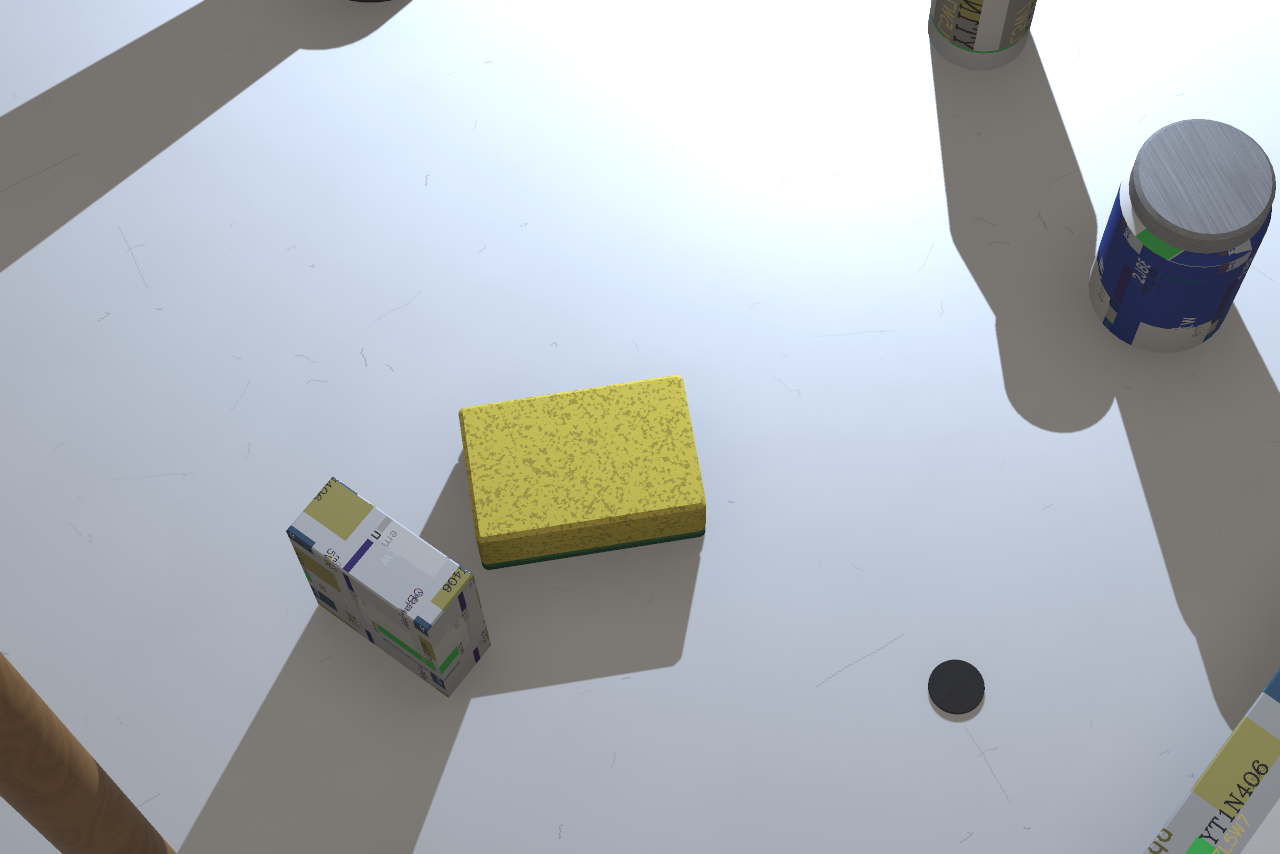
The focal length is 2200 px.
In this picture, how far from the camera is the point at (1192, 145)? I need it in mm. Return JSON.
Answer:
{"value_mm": 937}
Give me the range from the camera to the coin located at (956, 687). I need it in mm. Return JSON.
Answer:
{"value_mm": 948}
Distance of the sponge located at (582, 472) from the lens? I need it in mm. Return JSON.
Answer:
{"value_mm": 958}
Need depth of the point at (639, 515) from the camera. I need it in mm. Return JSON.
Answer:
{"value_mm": 950}
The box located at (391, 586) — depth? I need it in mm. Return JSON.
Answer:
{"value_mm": 882}
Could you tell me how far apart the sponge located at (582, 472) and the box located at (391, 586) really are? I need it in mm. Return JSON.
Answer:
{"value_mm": 115}
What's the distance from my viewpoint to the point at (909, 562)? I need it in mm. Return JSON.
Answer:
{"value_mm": 975}
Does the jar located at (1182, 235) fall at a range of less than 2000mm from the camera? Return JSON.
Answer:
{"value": true}
